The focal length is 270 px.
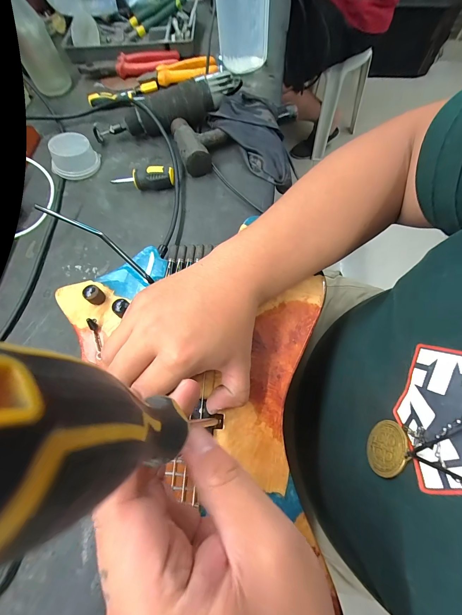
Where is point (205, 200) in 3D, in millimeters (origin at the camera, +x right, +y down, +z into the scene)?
(-38, -164, 418)

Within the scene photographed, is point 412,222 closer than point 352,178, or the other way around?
point 352,178

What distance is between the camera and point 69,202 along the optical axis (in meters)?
0.43

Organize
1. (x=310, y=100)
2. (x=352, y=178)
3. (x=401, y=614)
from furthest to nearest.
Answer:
(x=310, y=100)
(x=352, y=178)
(x=401, y=614)

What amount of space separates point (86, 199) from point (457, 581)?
54.7 cm

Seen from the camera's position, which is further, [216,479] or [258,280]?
[258,280]

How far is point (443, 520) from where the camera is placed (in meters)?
0.17

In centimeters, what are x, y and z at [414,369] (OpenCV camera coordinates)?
(14.8, 5.0, 22.1)

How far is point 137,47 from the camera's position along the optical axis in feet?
1.82

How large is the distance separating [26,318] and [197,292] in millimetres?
269

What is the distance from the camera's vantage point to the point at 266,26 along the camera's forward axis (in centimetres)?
51.5

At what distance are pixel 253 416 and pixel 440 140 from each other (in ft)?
0.98

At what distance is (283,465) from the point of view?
23.9 cm

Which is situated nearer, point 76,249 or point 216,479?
point 216,479

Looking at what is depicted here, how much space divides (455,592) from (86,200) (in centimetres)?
54.9

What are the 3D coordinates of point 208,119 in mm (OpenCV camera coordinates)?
(-37, -316, 462)

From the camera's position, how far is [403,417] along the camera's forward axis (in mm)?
226

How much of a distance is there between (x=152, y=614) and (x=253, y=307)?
187 millimetres

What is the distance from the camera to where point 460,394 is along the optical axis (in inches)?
7.18

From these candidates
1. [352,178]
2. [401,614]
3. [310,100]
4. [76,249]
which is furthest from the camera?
[310,100]

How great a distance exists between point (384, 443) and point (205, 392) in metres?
0.16

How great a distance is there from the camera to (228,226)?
1.279ft

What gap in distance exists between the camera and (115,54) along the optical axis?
1.833 feet
